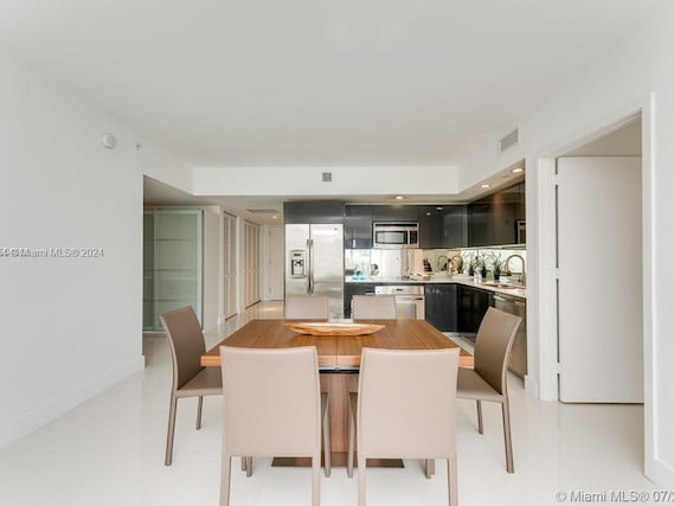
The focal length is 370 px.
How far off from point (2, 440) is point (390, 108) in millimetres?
3698

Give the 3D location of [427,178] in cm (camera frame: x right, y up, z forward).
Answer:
(127, 106, 529)

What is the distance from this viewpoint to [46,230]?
274 centimetres

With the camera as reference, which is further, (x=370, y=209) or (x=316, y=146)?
(x=370, y=209)

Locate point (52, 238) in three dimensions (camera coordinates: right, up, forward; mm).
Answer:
(-2166, 108, 2794)

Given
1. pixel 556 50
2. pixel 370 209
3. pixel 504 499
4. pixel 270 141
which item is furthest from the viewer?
pixel 370 209

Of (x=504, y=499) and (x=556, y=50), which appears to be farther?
(x=556, y=50)

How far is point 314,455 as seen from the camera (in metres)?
1.62

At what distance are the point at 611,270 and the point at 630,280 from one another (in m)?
0.16

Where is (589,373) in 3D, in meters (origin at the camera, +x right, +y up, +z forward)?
(2.12, -1.02, 3.16)

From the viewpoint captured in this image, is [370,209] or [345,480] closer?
[345,480]

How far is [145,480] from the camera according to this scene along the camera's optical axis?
2.04 metres

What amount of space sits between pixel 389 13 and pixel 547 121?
183cm

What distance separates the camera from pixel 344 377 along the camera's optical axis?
2.21 meters

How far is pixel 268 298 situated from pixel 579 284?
8.34 m

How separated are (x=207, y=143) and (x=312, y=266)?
235 centimetres

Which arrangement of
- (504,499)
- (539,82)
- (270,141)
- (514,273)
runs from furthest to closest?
(514,273), (270,141), (539,82), (504,499)

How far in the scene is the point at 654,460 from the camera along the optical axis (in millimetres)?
2035

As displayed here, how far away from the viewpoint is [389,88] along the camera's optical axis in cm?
286

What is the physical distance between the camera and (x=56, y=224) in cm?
282

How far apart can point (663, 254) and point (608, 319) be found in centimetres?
140

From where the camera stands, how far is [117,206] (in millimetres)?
3571

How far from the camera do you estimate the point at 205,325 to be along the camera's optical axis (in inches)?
242
